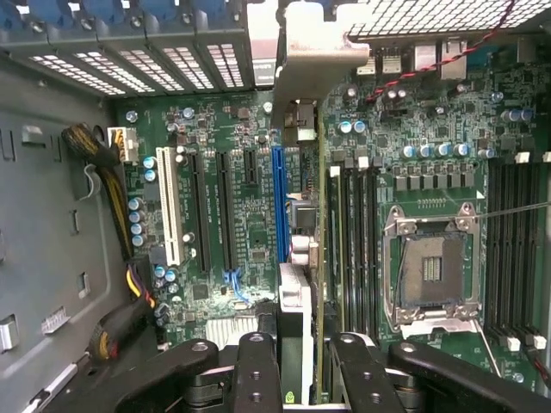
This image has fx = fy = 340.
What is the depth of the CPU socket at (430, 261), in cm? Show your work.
Real size ≈ 8.9 cm
Edge pixels: (430, 217), (431, 332)
Size in pixels = √((431 - 430)² + (332 - 217)²) = 115 px
Depth = focal length × real size / size in pixels = 340 × 8.9 / 115 = 26.3 cm
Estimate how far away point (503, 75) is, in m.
0.25
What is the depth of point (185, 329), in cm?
26.8
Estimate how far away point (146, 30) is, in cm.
13.8
